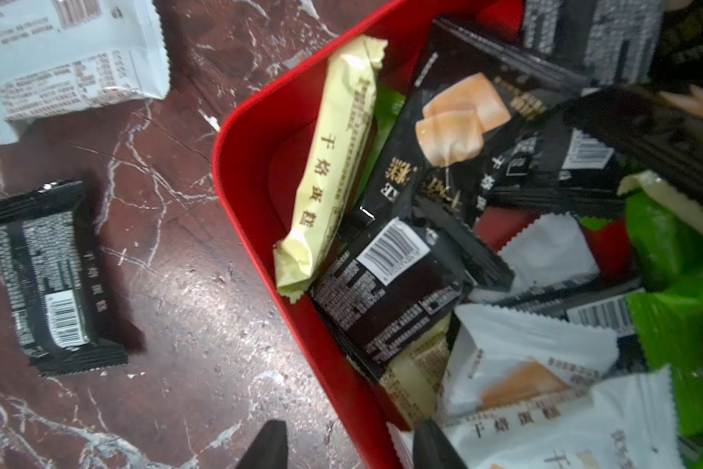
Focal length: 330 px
Prompt: If the arm adds an item to the right end of the row formed by the cream packet at 329,164 and the orange-printed packet at 563,467, which one does it go next to, the cream packet at 329,164 or the orange-printed packet at 563,467?
A) the cream packet B) the orange-printed packet
Response: B) the orange-printed packet

Prompt: A person facing the same way as the camera: which side of the orange-printed packet at 563,467 is the cream packet at 329,164 on for them, right or left?
A) right B) left
Response: B) left

Prompt: In a NumPy image array indexed as img[row, col] with row 0 at the top, is the row index of the orange-printed packet at 563,467 smaller than that of the cream packet at 329,164?
A) no B) yes
Response: A) no

